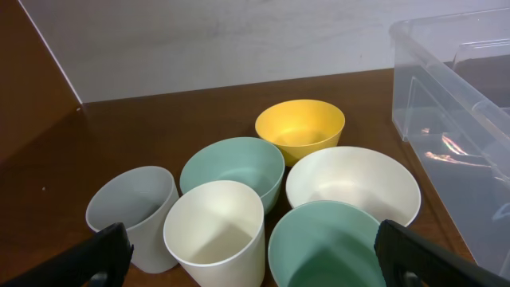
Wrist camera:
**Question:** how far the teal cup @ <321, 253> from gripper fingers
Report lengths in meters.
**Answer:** The distance separating the teal cup @ <321, 253> from the fingertips is 0.141 m.

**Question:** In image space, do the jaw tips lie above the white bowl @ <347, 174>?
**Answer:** No.

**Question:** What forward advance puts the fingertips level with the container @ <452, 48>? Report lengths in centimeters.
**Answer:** Counting only the direction the gripper points, the container @ <452, 48> is ahead of the jaw tips by 29.7 cm.

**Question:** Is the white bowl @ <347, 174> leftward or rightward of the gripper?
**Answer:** Measured against the claw, the white bowl @ <347, 174> lies right.

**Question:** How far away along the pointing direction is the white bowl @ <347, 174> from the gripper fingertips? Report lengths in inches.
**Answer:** Moving straight along its axis, the tool tip reaches the level of the white bowl @ <347, 174> after 7.1 in.

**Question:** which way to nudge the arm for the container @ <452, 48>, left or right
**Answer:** In the photo, the container @ <452, 48> is found to the right of the gripper.

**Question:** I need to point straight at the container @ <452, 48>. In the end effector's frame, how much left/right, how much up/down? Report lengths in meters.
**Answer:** The sideways and vertical offset from the gripper's axis to the container @ <452, 48> is 0.264 m right and 0.037 m up.

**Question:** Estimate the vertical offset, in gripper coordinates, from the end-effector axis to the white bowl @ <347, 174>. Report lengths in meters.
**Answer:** The gripper's vertical error to the white bowl @ <347, 174>, expressed in its own frame, is 0.089 m down.

